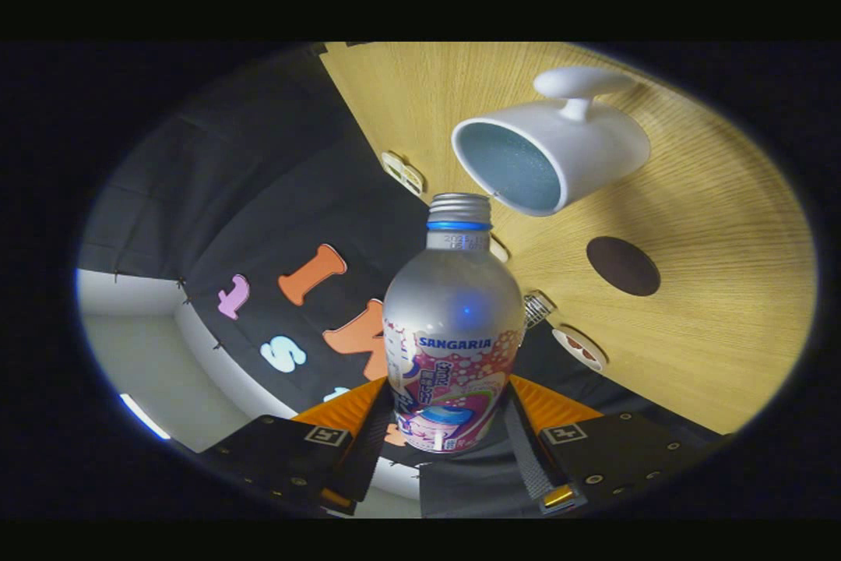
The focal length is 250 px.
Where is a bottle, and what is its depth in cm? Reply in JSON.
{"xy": [454, 335], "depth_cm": 9.1}
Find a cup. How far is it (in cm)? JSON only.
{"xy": [557, 152], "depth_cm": 7.6}
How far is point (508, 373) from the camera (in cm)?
11.2
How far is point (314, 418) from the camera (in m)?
0.088
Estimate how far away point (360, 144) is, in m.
0.756
